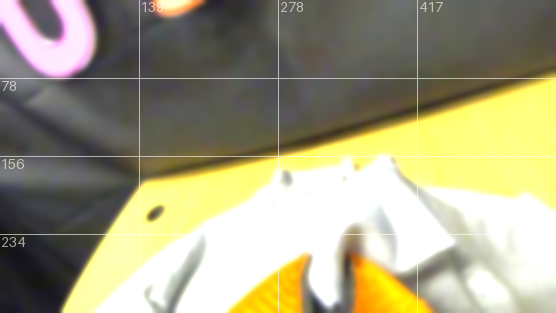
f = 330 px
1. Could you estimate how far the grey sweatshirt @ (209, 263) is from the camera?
0.431 meters
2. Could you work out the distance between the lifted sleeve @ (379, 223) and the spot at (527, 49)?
0.519 meters
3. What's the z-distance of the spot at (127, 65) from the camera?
0.497 meters
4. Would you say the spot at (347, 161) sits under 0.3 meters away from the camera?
No
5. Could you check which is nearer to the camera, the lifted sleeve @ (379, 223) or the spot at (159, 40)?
The lifted sleeve @ (379, 223)
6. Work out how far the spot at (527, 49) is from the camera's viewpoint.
0.407 meters
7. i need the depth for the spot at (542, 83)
0.422 meters
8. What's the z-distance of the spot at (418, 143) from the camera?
0.467 meters
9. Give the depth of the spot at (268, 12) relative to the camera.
0.436 meters
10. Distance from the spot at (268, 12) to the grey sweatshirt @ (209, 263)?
0.424 meters
